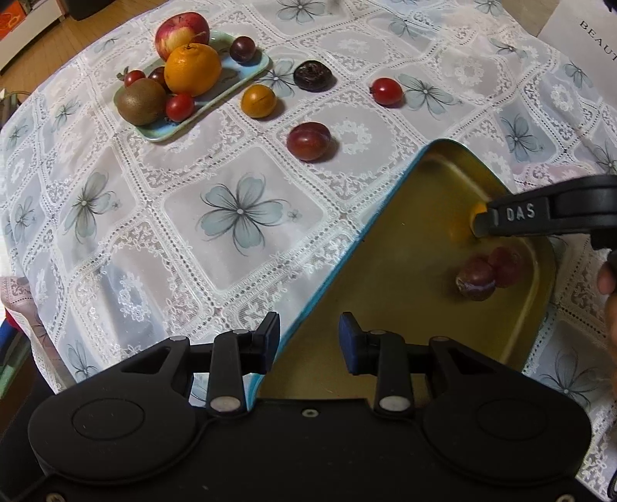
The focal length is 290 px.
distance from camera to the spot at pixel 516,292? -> Approximately 24.5cm.
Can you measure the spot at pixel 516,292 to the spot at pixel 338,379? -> Approximately 20.7cm.
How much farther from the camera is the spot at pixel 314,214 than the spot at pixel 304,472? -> The spot at pixel 314,214 is farther by 20.5cm.
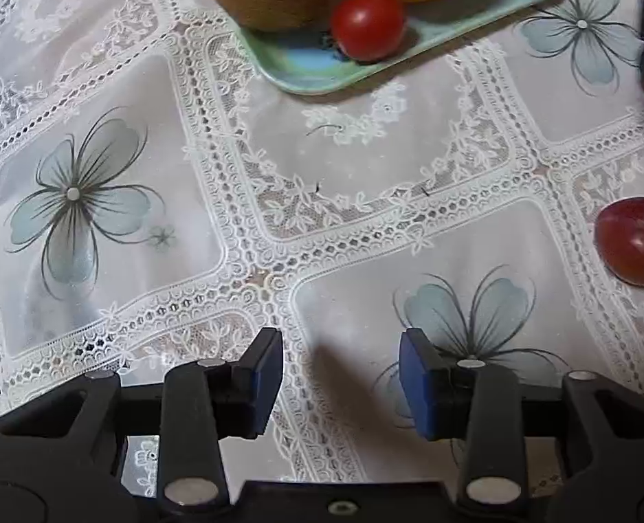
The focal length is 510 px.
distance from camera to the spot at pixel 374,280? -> Approximately 19.7cm.
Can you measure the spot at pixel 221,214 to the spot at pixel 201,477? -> Approximately 14.5cm.
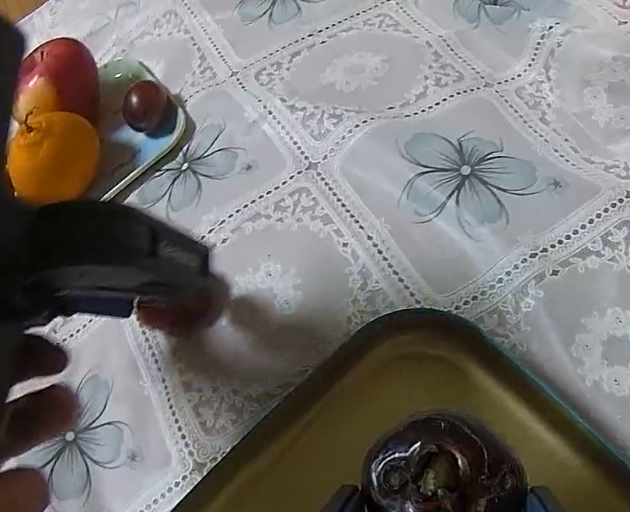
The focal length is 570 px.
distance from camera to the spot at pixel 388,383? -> Approximately 26.2cm.
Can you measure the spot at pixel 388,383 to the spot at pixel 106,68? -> Approximately 37.0cm.
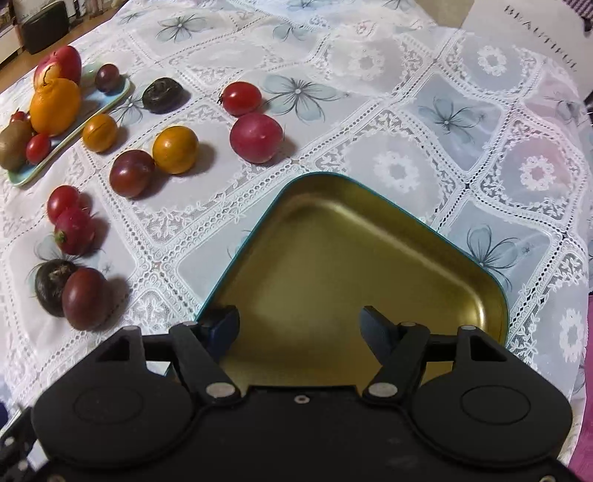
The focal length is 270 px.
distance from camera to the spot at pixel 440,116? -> Approximately 28.9cm.
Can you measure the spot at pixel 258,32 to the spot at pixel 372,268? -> Approximately 35.6cm.
